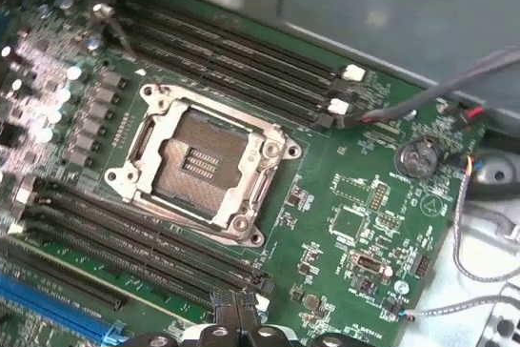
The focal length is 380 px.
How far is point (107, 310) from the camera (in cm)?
22.8
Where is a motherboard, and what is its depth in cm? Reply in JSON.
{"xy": [154, 158], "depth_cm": 22.1}
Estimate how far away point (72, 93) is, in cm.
22.8
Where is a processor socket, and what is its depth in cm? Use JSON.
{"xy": [201, 164], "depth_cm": 22.3}
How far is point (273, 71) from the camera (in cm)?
21.8
